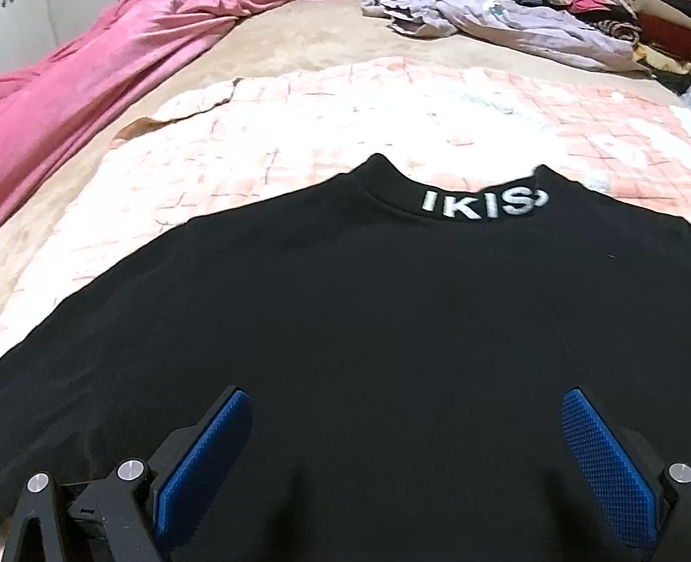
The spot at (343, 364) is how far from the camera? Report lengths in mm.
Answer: That's 170 millimeters.
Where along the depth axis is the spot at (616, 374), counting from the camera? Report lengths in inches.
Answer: I'd estimate 5.9 inches.
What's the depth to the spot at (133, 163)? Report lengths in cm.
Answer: Close to 35.7 centimeters.
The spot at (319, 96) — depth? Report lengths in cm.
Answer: Roughly 41.6 centimeters.
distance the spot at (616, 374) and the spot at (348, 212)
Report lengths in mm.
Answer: Straight line: 177 millimeters.
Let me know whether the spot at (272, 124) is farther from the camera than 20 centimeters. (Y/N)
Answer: Y
